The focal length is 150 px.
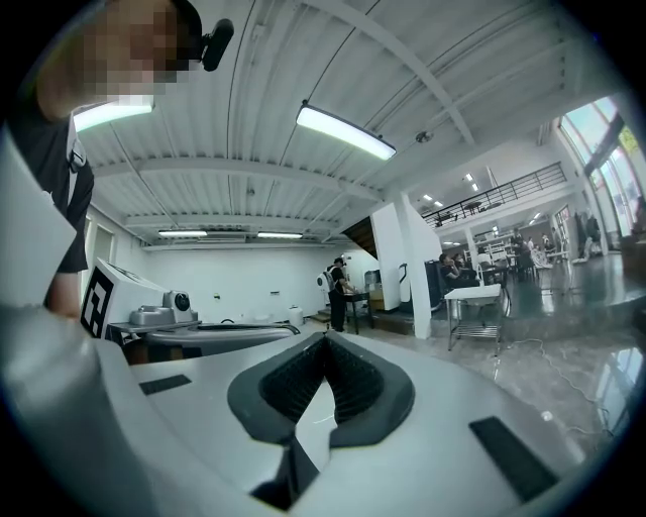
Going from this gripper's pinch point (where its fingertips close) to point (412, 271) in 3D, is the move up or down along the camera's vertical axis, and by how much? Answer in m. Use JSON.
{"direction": "down", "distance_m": 0.177}

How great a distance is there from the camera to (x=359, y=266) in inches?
233.92

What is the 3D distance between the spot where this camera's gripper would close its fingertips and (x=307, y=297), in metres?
4.952

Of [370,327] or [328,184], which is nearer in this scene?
[328,184]

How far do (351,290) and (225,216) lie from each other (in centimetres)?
314.9

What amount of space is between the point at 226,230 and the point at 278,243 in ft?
5.052

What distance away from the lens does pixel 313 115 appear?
100.2 cm

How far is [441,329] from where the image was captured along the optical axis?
1.961 meters

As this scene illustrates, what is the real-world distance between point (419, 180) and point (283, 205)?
260.8 cm

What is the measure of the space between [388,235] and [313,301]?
10.217 ft

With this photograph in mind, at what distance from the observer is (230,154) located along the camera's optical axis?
60.26 inches

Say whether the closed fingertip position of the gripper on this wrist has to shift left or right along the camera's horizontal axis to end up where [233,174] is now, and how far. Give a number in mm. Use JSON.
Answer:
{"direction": "left", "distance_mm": 1160}

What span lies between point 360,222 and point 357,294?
1.995 m

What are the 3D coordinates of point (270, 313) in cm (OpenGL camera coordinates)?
(-159.5, -165.9, -423.3)

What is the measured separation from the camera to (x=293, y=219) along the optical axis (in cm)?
367.5

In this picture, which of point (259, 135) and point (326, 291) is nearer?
point (259, 135)

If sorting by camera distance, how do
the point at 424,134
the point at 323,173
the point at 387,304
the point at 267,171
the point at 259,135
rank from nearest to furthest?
the point at 424,134, the point at 259,135, the point at 267,171, the point at 323,173, the point at 387,304

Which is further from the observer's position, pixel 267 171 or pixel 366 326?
pixel 366 326

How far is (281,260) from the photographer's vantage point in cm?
468.5

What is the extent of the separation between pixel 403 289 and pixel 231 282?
14.417 feet

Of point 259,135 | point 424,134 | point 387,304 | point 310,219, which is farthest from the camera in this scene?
point 310,219

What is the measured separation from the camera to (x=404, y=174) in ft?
7.654

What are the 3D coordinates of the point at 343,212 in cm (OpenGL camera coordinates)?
(49.6, 112.7, -370.3)

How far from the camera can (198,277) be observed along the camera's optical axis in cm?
352.4

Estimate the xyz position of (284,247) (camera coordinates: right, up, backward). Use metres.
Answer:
(-1.274, 0.312, -4.792)

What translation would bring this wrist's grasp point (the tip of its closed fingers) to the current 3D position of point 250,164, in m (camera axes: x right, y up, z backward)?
(-0.959, 1.292, -1.614)

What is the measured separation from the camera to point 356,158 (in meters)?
1.936
